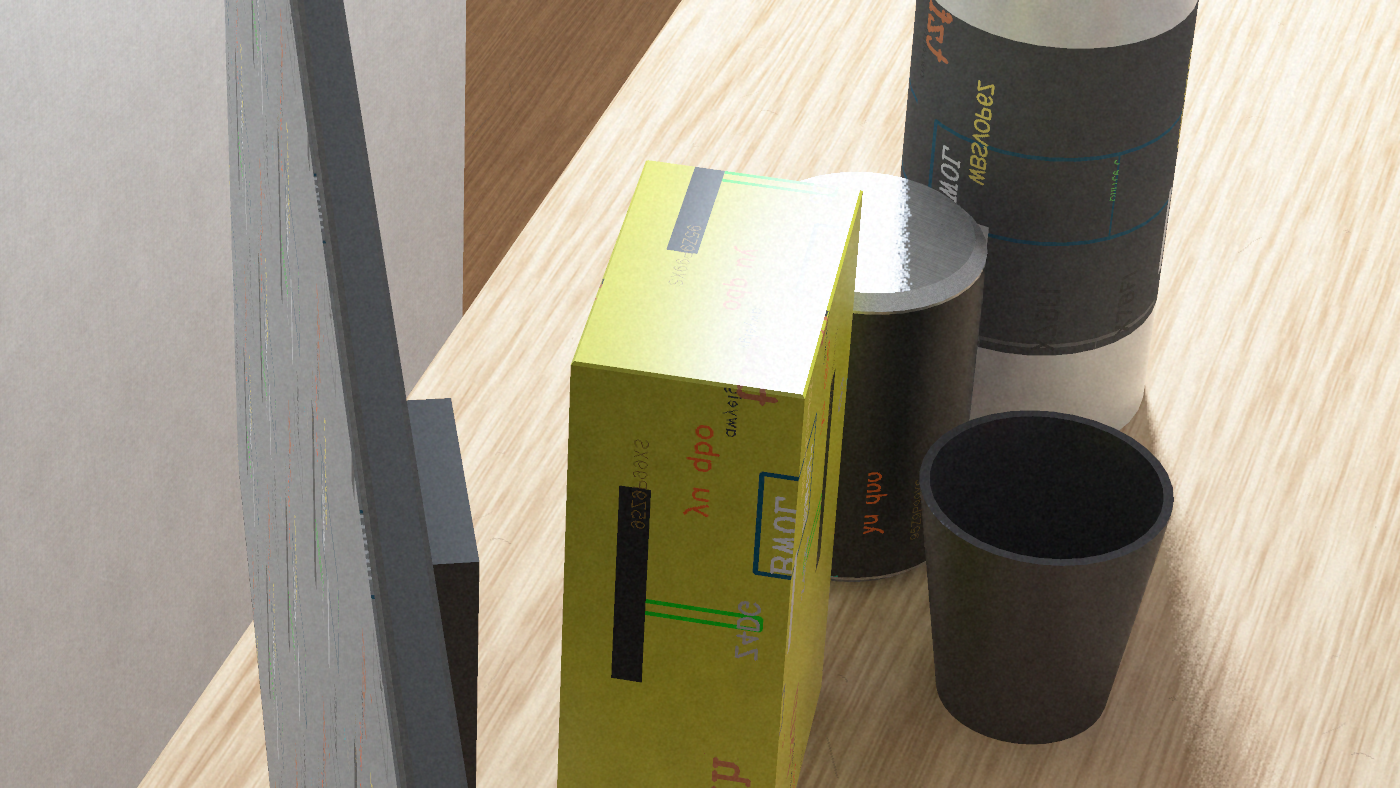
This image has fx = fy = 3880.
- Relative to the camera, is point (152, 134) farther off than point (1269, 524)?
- Yes
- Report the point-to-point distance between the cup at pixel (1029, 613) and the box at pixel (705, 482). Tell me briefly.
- Roughly 0.5ft.
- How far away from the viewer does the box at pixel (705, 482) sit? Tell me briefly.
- About 3.3ft from the camera.
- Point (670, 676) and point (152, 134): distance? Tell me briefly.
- I'd say 2.5ft.
